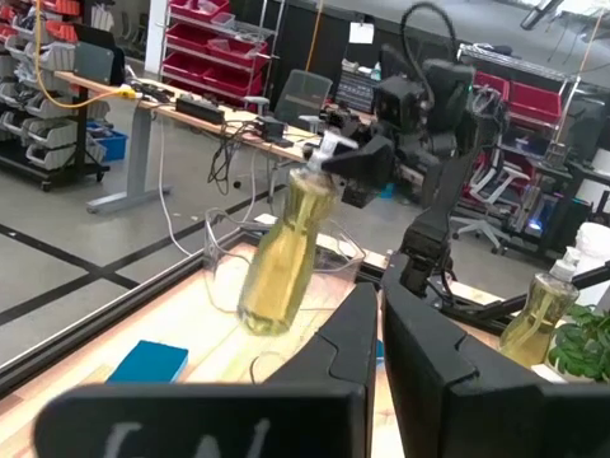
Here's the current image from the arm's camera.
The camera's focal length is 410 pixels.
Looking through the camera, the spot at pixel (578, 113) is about three hundred eighty-three centimetres away.
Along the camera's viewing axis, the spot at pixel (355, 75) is four hundred forty-two centimetres out.
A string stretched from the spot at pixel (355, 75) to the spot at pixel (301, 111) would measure one hundred nine centimetres.
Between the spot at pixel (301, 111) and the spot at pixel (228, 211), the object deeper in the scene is the spot at pixel (301, 111).
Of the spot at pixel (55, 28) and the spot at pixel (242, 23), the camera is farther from the spot at pixel (242, 23).
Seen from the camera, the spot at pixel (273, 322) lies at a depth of forty-eight centimetres.
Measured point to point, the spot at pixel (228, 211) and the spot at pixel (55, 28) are one hundred fifty-one centimetres apart.
